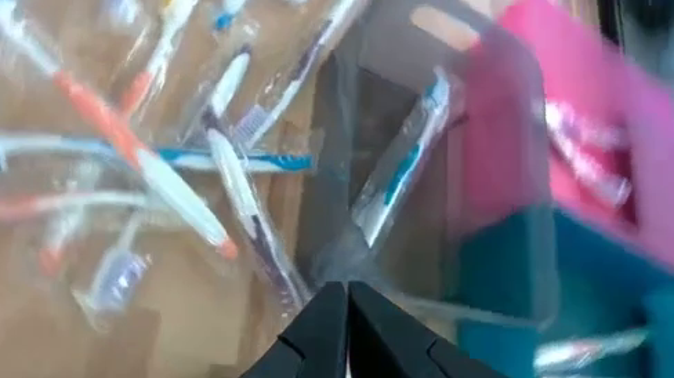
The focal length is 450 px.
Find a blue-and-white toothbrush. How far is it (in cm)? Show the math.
Location: (390, 184)
Edges: (390, 149), (420, 166)
Apparent span = sqrt((420 - 390)^2 + (166 - 149)^2) = 34 px
Real span: about 2.3 cm
Distance from the camera = focal length * real span / apparent span = 450 * 2.3 / 34 = 30.4 cm
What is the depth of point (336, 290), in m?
0.100
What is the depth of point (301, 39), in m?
0.308
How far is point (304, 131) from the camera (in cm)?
29.4
